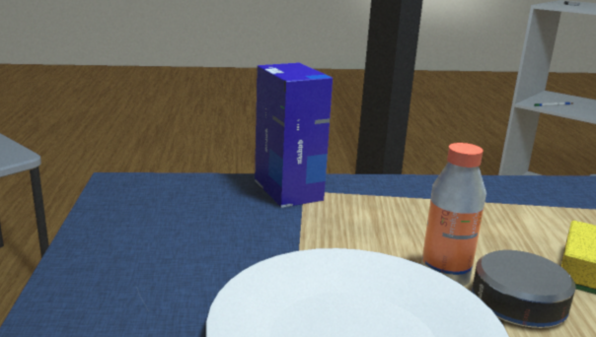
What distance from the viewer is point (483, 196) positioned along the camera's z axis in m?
0.550

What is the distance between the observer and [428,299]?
1.768 feet

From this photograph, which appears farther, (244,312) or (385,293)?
(385,293)

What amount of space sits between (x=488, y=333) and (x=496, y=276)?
0.220ft

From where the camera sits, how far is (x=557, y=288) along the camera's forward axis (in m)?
0.525

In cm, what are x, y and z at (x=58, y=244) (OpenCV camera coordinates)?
(-26.0, 8.3, 61.3)

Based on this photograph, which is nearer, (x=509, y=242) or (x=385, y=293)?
(x=385, y=293)

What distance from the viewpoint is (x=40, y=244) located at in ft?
5.821

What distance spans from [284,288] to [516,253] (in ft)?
0.751

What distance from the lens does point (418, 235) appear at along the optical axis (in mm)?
675

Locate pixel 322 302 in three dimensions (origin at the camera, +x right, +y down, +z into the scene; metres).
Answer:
(0.022, 0.123, 0.537)

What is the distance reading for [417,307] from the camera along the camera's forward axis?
53.3 cm

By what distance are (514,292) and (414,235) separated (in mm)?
171

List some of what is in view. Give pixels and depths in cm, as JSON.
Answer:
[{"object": "plate", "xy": [356, 331], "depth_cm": 50.0}, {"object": "bottle", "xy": [455, 215], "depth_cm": 55.0}, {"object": "can", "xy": [524, 289], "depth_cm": 52.0}]

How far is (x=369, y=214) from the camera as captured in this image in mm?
720

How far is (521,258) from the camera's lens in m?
0.569

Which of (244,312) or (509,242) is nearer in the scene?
(244,312)
